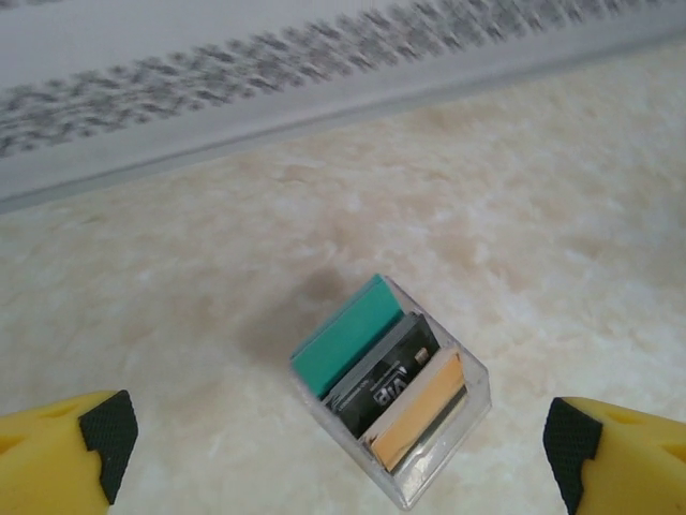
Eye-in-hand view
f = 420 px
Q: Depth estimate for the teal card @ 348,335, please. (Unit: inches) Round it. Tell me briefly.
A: I'd say 12in.
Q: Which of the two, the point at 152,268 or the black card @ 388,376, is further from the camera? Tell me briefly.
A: It's the point at 152,268.
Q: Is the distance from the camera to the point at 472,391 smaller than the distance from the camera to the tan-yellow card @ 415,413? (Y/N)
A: N.
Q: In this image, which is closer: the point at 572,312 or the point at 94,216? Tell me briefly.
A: The closer one is the point at 572,312.
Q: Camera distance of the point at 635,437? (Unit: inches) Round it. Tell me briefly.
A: Depth: 3in.
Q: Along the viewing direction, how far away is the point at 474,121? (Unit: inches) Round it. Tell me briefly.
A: The depth is 20in.
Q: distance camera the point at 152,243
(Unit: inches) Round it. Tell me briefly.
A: Roughly 17in from the viewpoint.
